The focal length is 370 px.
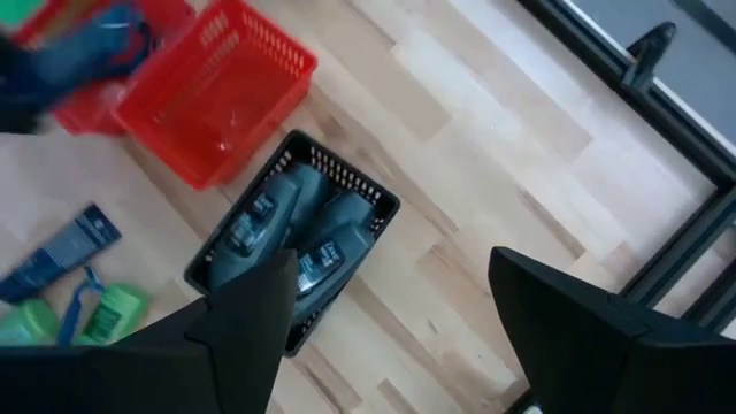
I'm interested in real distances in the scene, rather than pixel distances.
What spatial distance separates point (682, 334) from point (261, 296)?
0.08 m

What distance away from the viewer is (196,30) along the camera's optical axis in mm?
332

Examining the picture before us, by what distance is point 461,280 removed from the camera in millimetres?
353

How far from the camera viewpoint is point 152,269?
1.160 ft

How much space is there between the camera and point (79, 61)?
8.59 inches

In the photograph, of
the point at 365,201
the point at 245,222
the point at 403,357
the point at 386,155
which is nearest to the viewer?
the point at 245,222

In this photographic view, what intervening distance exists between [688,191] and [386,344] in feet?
1.08

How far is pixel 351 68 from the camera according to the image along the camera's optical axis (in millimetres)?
382

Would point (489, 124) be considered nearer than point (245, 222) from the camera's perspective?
No

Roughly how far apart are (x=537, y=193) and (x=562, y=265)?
0.07 m

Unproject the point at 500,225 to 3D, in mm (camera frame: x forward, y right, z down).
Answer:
(360, 130, 20)

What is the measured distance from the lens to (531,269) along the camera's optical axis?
0.09 m

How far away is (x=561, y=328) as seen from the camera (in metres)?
0.08

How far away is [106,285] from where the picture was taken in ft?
1.15

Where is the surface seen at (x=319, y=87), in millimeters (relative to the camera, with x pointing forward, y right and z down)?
(379, -47, -119)

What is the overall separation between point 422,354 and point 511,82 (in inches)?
11.09

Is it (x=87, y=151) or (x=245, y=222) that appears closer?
(x=245, y=222)

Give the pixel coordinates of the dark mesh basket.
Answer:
(309,147)
